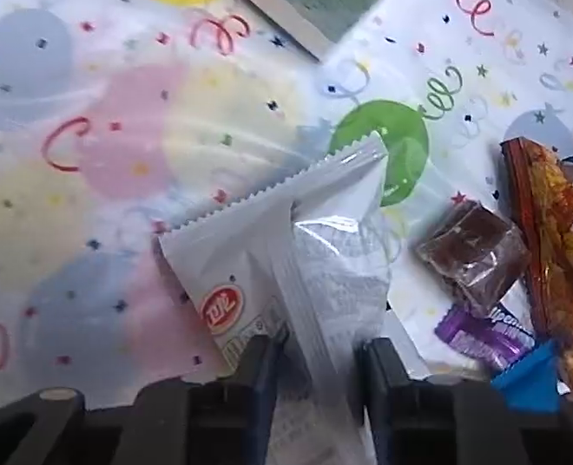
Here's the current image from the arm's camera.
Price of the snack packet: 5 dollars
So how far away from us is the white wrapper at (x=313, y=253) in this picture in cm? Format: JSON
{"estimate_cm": 16.9}

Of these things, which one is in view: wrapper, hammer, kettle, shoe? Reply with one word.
Wrapper

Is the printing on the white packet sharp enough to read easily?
No, it's mostly blurry

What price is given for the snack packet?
5 dollars

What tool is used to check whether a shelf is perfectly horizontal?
A spirit level

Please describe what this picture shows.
Dark gripper fingers are at a white packet lying on a festive balloon-patterned cover, with several small colorful wrapped items to the right.

